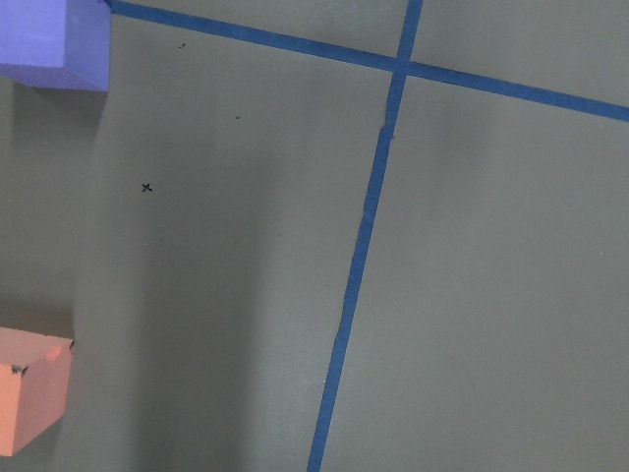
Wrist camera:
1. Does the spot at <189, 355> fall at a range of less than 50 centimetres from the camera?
Yes
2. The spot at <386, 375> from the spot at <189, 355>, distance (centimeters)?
15.1
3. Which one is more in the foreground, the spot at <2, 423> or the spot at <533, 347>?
spot at <2, 423>
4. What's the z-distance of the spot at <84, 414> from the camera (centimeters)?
34.9
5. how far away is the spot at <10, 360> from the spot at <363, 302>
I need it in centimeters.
24.1
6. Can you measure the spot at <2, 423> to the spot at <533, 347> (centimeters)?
37.0
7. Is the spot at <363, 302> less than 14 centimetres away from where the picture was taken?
No
